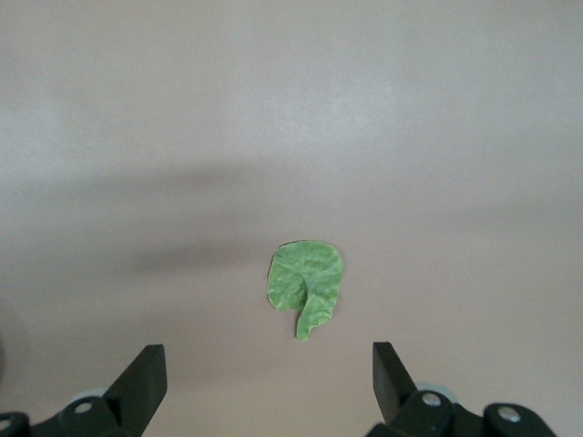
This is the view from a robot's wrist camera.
[INFO] the crinkled green leaf left/right of gripper: right
[INFO] fingertips to the crinkled green leaf along approach axis (cm): 32.2
